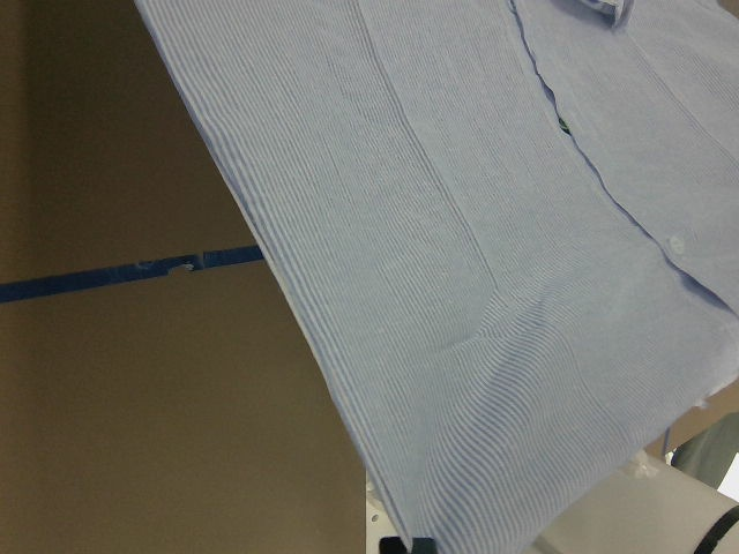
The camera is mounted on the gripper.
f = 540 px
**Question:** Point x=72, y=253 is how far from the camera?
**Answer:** The camera sees point x=72, y=253 at a depth of 11.0 inches.

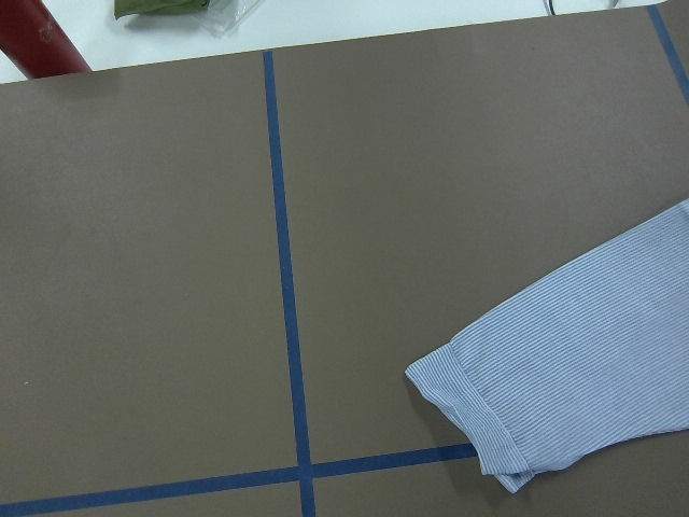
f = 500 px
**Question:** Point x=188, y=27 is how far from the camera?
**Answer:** The camera sees point x=188, y=27 at a depth of 24.1 inches.

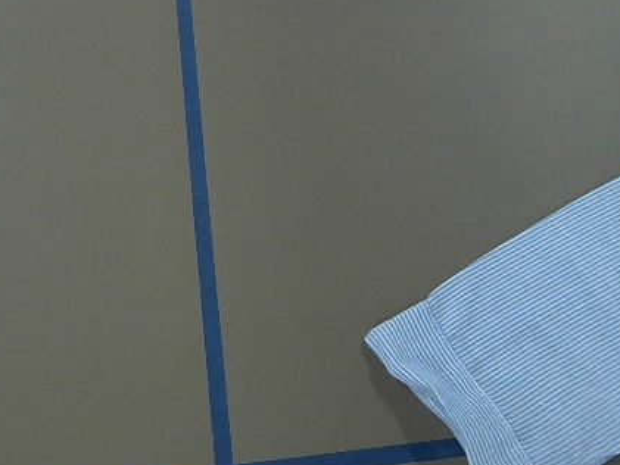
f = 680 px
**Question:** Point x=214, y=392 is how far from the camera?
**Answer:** The camera sees point x=214, y=392 at a depth of 15.3 inches.

